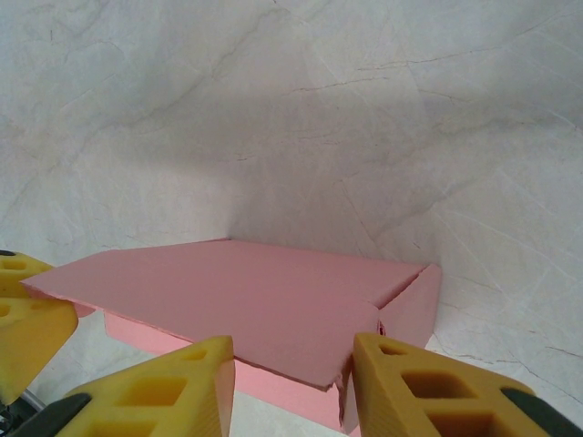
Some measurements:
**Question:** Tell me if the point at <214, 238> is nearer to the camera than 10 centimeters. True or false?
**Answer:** False.

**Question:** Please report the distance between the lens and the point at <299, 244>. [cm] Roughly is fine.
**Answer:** Roughly 24 centimeters.

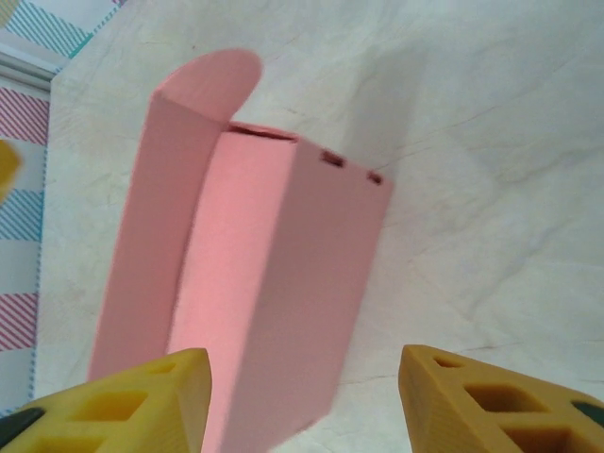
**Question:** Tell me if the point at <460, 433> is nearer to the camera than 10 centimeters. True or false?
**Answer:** True.

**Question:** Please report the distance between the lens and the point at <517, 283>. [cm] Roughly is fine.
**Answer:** Roughly 18 centimeters.

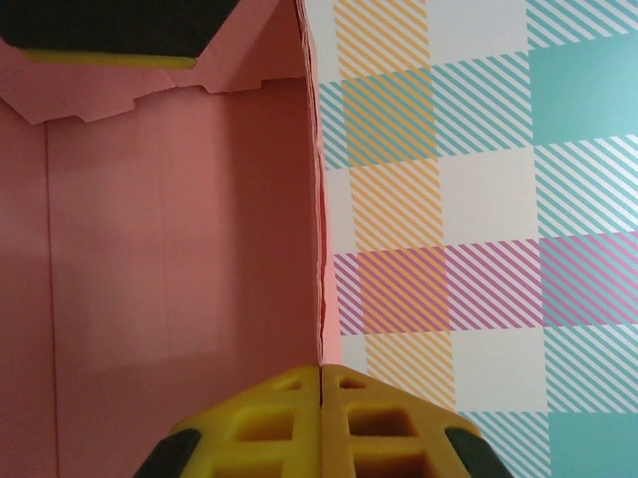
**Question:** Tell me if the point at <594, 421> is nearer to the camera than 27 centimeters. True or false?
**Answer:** False.

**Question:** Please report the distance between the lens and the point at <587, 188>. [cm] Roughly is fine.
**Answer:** Roughly 36 centimeters.

